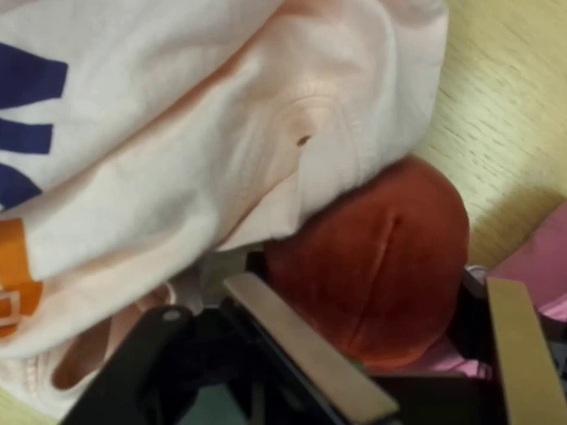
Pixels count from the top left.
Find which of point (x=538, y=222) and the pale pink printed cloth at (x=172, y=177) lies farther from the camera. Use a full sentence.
Between the pale pink printed cloth at (x=172, y=177) and point (x=538, y=222), the one that lies farther from the camera is point (x=538, y=222).

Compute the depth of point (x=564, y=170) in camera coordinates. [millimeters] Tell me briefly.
Along the camera's viewing axis, point (x=564, y=170) is 184 millimeters out.

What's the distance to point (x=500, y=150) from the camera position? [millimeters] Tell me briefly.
Point (x=500, y=150) has a depth from the camera of 182 millimeters.

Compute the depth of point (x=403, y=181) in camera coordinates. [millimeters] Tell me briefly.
The z-distance from the camera to point (x=403, y=181) is 135 millimeters.

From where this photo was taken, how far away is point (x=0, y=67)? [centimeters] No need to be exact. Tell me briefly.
The distance between the lens and point (x=0, y=67) is 11 centimeters.

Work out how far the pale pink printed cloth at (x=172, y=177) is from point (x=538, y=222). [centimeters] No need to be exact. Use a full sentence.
The straight-line distance between the pale pink printed cloth at (x=172, y=177) and point (x=538, y=222) is 15 centimeters.

